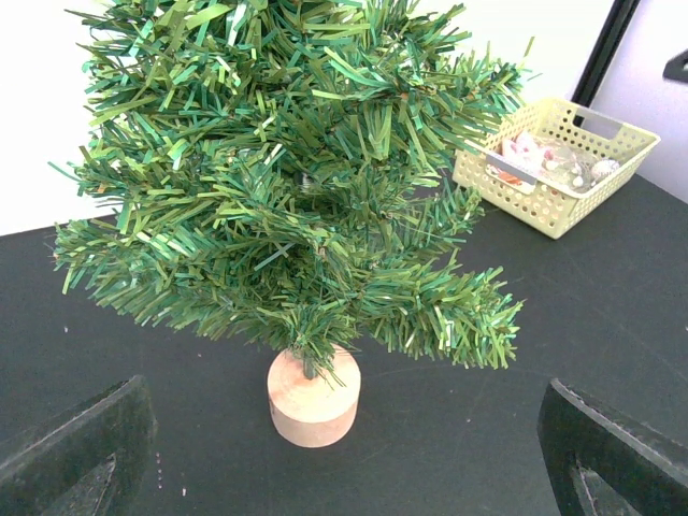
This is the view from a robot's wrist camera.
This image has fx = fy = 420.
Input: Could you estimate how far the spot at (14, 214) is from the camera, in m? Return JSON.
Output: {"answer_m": 0.564}
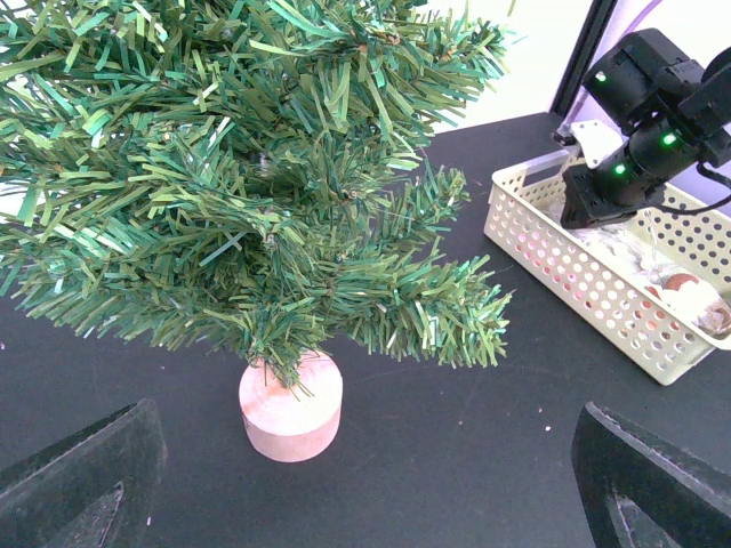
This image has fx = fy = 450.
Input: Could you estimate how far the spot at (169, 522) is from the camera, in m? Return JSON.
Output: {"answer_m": 0.322}
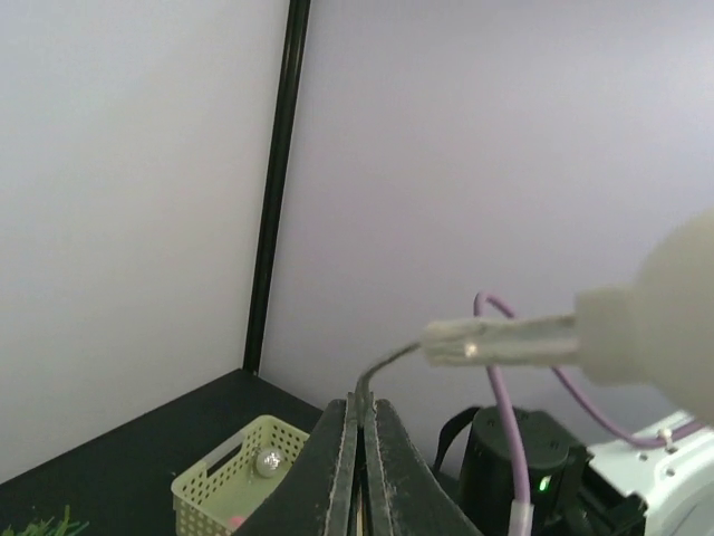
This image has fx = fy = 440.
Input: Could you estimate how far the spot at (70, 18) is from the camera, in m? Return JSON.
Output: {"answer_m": 0.531}
